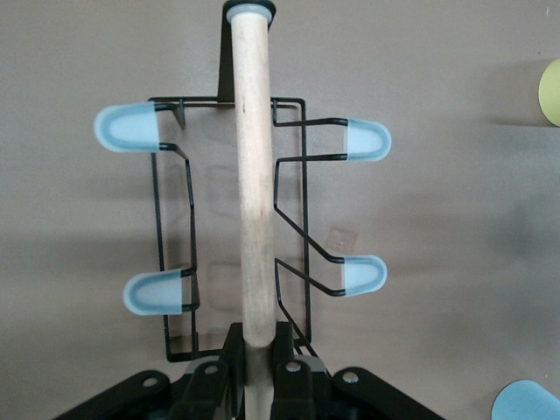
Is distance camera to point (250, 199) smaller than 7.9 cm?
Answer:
no
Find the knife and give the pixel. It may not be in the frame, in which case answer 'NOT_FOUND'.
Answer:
NOT_FOUND
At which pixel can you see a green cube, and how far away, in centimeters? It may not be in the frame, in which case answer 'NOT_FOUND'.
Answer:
NOT_FOUND
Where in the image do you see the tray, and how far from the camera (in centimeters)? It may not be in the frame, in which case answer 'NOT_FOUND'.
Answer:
NOT_FOUND
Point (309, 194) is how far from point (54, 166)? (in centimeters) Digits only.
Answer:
22.1
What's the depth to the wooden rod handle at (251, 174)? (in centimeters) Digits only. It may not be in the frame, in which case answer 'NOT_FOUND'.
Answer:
12.8
